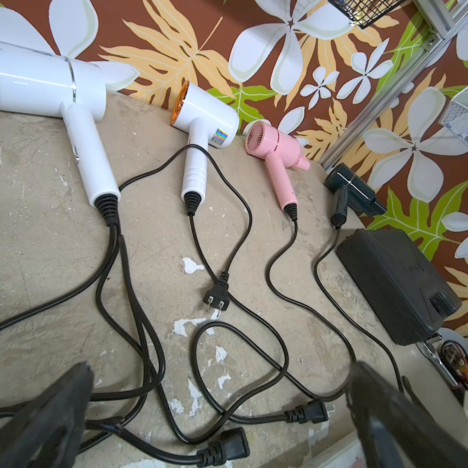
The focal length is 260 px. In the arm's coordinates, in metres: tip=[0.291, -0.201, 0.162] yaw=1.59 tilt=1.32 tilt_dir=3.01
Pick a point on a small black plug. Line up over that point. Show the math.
Small black plug: pixel (313, 412)
Spot straight below the gripper: (118, 449)
Gap right in the picture ≈ 0.179 m
Gap up in the picture ≈ 0.038 m
Picture right, in the arm's axes = (cos(yaw), sin(yaw)) = (cos(1.59), sin(1.59)) = (-0.019, 1.000)
Picture up, in the arm's axes = (-sin(yaw), cos(yaw)) = (-1.000, -0.019)
Move = gap right × picture right + gap up × picture up = 0.179 × (-0.019, 1.000) + 0.038 × (-1.000, -0.019) = (-0.041, 0.178) m
Goal = tip + move = (0.291, -0.201) + (-0.041, 0.178) = (0.250, -0.023) m
Length of the move = √((-0.041)² + 0.178²) = 0.183 m
Lined up before the move (within 0.02 m)? 0.183 ≥ 0.02, so no
